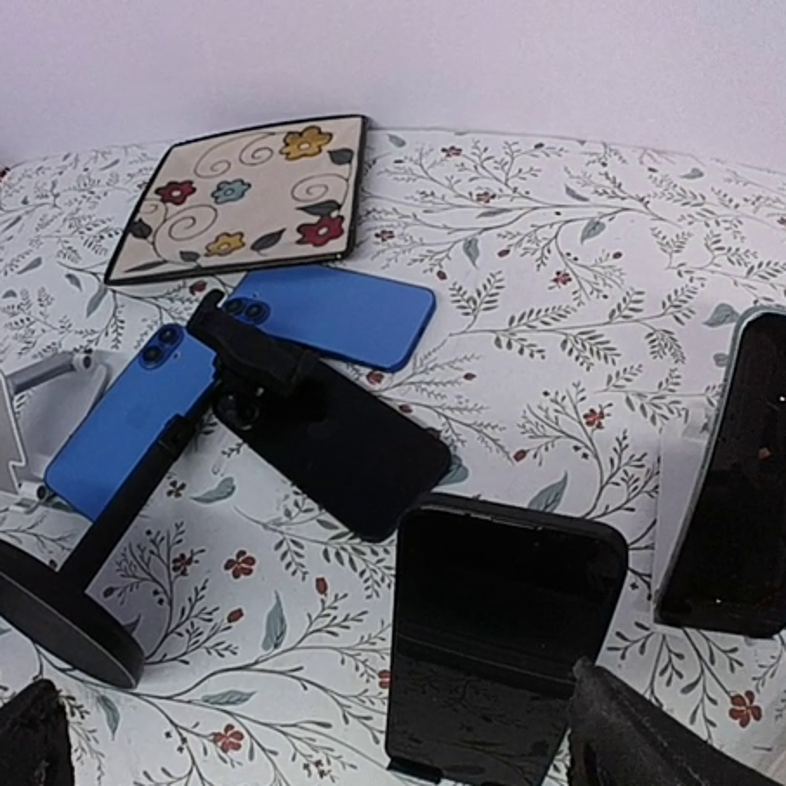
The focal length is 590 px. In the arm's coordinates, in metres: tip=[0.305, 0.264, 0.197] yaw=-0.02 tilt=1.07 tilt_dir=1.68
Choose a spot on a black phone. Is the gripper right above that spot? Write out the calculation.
Black phone: at (507, 590)
Where the gripper would land: (406, 747)
Gap right in the image ≈ 0.042 m
Gap up in the image ≈ 0.041 m
Image right, in the arm's axes = (cos(yaw), sin(yaw)) = (cos(-0.02), sin(-0.02)) = (1.000, -0.020)
Image up, in the arm's axes = (-sin(yaw), cos(yaw)) = (0.020, 1.000)
Move = gap right × image right + gap up × image up = 0.042 × (1.000, -0.020) + 0.041 × (0.020, 1.000) = (0.043, 0.040) m
Target = tip + move = (0.305, 0.264) + (0.043, 0.040) = (0.348, 0.304) m
Distance to move = √(0.043² + 0.040²) = 0.059 m
Lined up (within 0.02 m)? 0.059 ≥ 0.02, so no
